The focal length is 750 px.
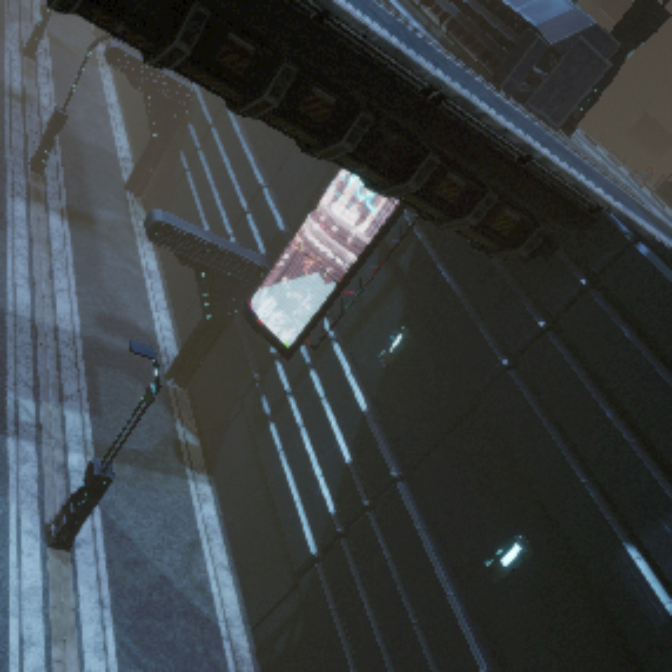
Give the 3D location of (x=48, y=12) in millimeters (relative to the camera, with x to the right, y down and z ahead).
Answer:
(-13273, -14393, 36103)

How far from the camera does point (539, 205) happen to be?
42.6ft

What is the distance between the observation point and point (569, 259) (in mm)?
13773

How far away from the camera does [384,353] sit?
17.0 meters

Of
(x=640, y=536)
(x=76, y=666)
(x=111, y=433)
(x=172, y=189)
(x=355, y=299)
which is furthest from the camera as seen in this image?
(x=172, y=189)

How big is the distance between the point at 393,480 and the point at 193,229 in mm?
9422

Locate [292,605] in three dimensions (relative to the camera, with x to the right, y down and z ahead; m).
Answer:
(-1.01, 6.21, 16.49)

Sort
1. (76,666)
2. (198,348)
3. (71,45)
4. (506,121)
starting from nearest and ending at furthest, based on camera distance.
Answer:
(506,121) → (76,666) → (198,348) → (71,45)

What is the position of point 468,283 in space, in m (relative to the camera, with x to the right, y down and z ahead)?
(2.54, -0.91, 15.37)

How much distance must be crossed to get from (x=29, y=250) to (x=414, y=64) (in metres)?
18.2

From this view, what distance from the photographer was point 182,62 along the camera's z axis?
33.5 feet

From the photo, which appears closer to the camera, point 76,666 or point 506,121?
point 506,121

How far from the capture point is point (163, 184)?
103 ft

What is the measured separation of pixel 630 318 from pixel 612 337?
15.2 inches

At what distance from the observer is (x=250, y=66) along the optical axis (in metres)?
10.3

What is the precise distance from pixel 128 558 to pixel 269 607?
3558 millimetres

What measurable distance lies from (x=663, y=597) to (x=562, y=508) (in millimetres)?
2076

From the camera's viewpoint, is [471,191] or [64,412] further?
[64,412]

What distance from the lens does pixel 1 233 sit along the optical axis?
24119mm

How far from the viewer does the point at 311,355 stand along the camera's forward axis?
1914 cm

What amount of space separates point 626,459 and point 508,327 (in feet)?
11.7

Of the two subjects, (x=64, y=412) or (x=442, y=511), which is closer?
(x=442, y=511)

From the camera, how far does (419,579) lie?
13.6 m
